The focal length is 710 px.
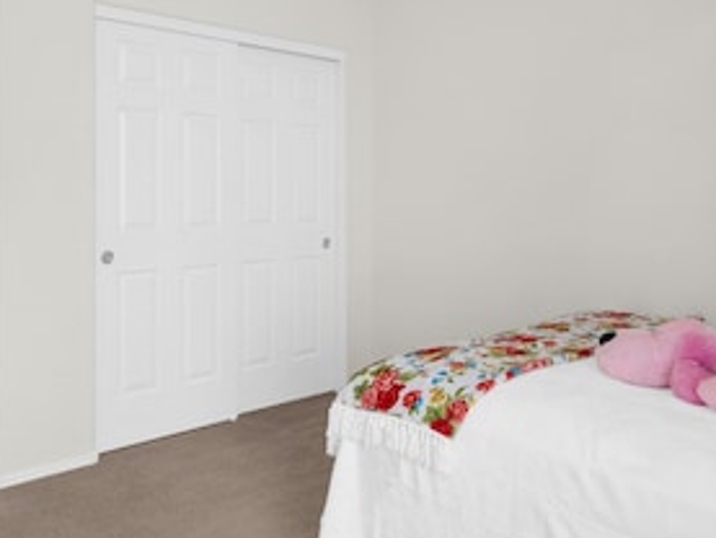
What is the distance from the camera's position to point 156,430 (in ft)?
11.6

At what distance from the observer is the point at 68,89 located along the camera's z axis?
3.00 metres

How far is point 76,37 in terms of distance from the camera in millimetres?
2990

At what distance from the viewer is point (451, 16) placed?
3.71m

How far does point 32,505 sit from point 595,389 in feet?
7.14

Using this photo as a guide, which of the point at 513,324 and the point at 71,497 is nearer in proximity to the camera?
the point at 71,497

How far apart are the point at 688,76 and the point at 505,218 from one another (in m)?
1.10

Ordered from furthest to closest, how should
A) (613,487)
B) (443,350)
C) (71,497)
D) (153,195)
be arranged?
(153,195) > (71,497) > (443,350) > (613,487)

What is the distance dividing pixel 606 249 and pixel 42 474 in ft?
8.48

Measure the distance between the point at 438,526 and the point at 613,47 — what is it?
217 centimetres

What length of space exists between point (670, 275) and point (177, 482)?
2199 millimetres

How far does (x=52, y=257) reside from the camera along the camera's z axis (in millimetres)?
3032

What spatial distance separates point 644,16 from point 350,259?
83.0 inches

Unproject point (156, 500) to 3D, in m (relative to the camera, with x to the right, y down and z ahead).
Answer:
(-0.78, 0.88, 2.87)

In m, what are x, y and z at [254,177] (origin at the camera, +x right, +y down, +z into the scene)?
(-0.56, -0.51, 3.82)

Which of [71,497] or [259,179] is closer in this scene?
[71,497]

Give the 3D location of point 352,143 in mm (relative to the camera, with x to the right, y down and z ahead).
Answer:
(-31, -761, 4165)

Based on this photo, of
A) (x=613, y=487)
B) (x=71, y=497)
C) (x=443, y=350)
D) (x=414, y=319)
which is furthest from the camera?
(x=414, y=319)

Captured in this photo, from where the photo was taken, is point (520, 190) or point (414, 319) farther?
point (414, 319)

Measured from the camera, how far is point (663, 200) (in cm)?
292

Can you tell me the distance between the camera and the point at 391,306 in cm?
425

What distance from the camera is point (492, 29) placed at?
3.50 metres

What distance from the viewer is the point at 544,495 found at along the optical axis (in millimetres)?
1648
